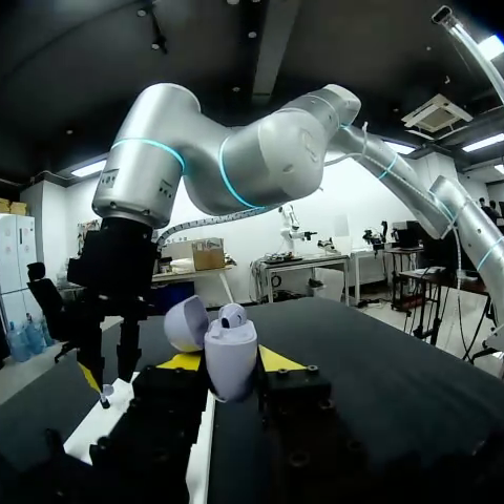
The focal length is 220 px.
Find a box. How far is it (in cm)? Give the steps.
Location: (209, 249)
Opposite edges: (206, 238), (209, 268)
Span in pixels = sqrt((209 - 206)^2 + (268 - 238)^2) = 30 px
Actual span: about 33.9 cm
Distance = focal length * actual span / span in pixels = 220 * 33.9 / 30 = 248.6 cm
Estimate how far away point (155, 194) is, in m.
0.20
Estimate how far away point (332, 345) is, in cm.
34.4
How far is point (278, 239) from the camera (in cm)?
309.0
